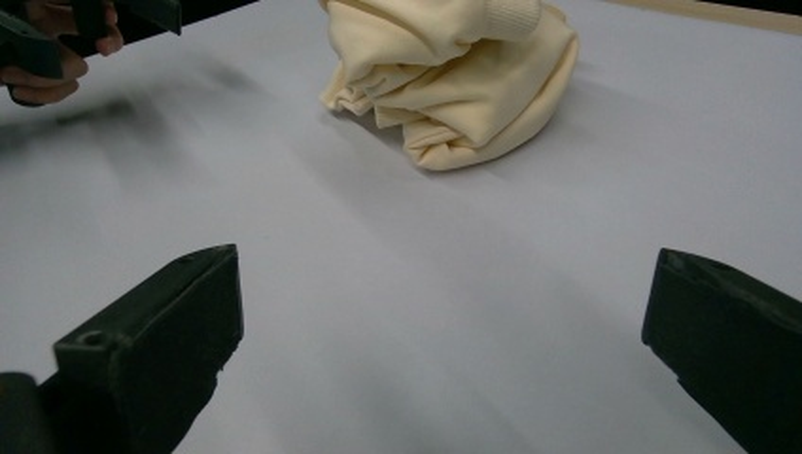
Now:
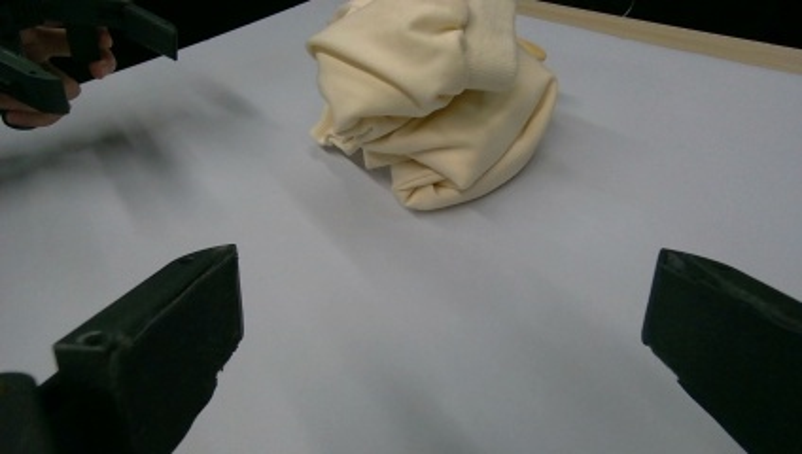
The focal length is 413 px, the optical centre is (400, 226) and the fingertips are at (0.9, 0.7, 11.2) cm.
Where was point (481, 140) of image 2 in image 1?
[499, 93]
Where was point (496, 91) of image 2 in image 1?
[516, 41]
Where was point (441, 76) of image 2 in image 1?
[459, 17]
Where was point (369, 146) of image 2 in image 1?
[381, 100]
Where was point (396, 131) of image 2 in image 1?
[410, 83]
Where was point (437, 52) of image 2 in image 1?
out of view
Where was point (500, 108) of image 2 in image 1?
[518, 63]
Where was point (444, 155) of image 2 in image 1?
[460, 110]
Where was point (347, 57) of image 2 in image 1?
[359, 2]
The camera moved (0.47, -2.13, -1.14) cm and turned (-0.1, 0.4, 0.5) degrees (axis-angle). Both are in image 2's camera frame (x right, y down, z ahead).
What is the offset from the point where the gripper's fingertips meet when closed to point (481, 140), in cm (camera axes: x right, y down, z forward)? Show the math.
In image 1: (499, 93)
Lens distortion: small
Corrected for the turn = (499, 93) rotated by (0.1, -0.4, -0.5) degrees = (495, 92)
Shift in y = 92 − 140 = -48 px
Pixels from centre = 92 − 226 = -134 px
Depth = (focal length × move down − pixels from centre × move ahead) / shift = (413 × (-2.13) − (-134) × (-1.14)) / (-48) = (-879.69 − 152.76) / (-48) = -1032.45 / (-48) = 21.5 cm
Right of the camera = (x − centre x) × depth / focal length = (481 − 400) × 21.5 / 413 = 4.2 cm
Down from the camera = (y − centre y) × depth / focal length = (140 − 226) × 21.5 / 413 = -4.5 cm
From the fingertips = (right, down, depth) − fingertips = (4.2, -4.5, 21.5) − (0.9, 0.7, 11.2) = (3.3, -5.2, 10.3) cm
Between the fingers? no
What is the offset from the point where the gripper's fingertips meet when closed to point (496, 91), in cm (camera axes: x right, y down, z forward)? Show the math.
In image 1: (516, 41)
Lens distortion: small
Corrected for the turn = (516, 41) rotated by (0.1, -0.4, -0.5) degrees = (511, 39)
Shift in y = 39 − 91 = -52 px
Pixels from centre = 39 − 226 = -187 px
Depth = (focal length × move down − pixels from centre × move ahead) / shift = (413 × (-2.13) − (-187) × (-1.14)) / (-52) = (-879.69 − 213.18) / (-52) = -1092.87 / (-52) = 21.0 cm
Right of the camera = (x − centre x) × depth / focal length = (496 − 400) × 21.0 / 413 = 4.9 cm
Down from the camera = (y − centre y) × depth / focal length = (91 − 226) × 21.0 / 413 = -6.9 cm
From the fingertips = (right, down, depth) − fingertips = (4.9, -6.9, 21.0) − (0.9, 0.7, 11.2) = (4.0, -7.6, 9.8) cm
Between the fingers? no
